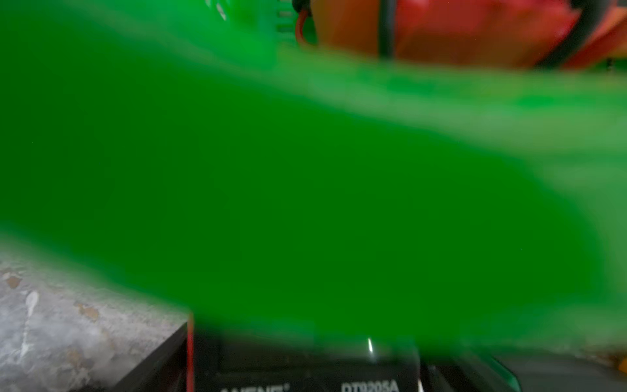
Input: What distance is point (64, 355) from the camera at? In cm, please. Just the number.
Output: 9.6
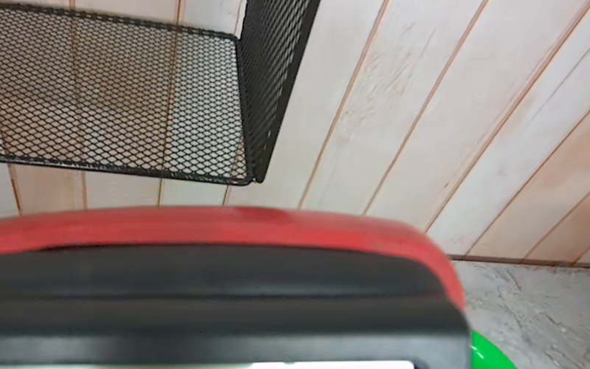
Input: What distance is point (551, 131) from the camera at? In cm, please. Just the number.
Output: 48.2
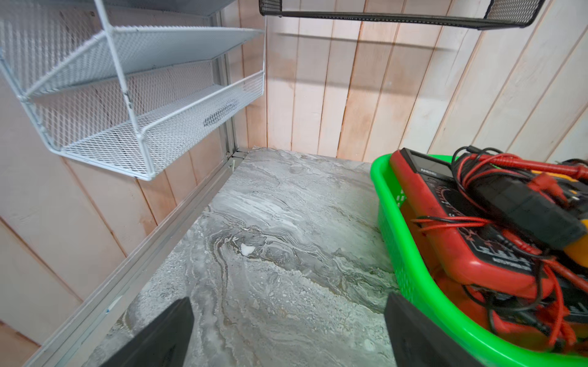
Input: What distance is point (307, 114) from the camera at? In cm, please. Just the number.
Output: 48.5
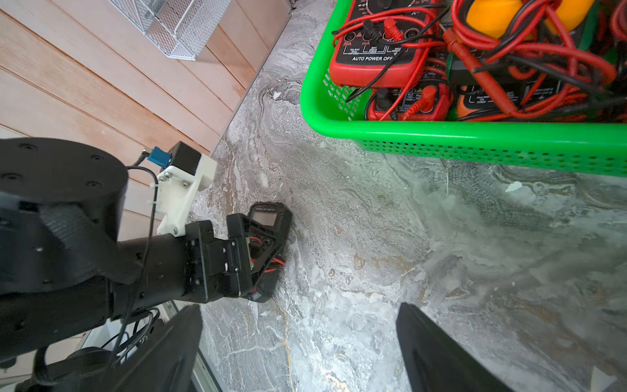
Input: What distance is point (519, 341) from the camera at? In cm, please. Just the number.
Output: 16.6
